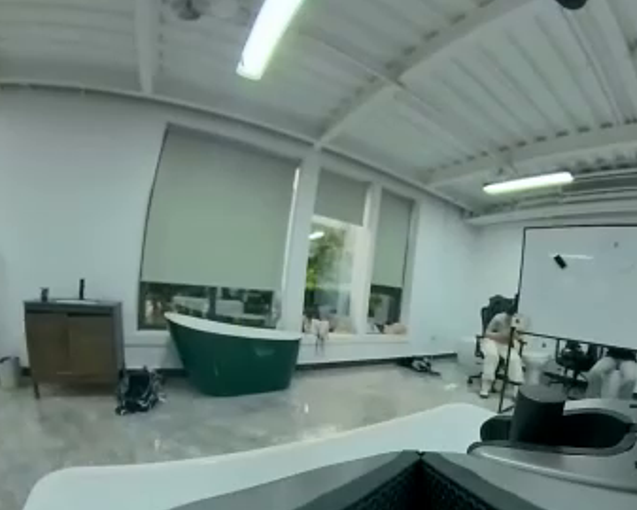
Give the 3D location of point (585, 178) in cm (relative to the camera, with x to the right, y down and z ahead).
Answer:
(301.4, -110.7, 246.8)

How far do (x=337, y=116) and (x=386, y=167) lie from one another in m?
1.039

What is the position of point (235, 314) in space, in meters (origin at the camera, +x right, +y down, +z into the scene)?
(-0.965, 0.651, 3.349)

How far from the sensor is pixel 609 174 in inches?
86.28

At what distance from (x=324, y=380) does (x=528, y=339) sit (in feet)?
9.012

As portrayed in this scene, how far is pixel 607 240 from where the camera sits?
1.342 meters

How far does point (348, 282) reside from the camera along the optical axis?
3.866 meters

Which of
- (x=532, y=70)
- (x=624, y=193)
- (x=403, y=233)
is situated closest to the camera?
(x=532, y=70)

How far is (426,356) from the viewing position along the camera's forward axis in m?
4.084

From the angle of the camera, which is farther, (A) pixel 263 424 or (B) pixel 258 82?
(B) pixel 258 82

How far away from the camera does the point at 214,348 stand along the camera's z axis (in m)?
2.340

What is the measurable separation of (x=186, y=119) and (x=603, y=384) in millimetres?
5297

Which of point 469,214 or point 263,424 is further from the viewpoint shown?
point 469,214

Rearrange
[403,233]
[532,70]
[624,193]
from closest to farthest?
[532,70], [624,193], [403,233]

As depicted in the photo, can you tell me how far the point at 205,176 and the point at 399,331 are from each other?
10.458 ft

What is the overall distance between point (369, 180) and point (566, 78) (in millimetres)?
2644

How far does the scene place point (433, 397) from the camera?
2.525m

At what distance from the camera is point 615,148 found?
5.754 ft

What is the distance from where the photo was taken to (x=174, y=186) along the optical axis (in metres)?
3.126

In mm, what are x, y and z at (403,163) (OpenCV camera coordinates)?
(1111, -1304, 3874)

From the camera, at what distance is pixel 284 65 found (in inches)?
97.80

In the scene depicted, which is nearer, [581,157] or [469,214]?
[581,157]

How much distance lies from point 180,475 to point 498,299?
3609 millimetres
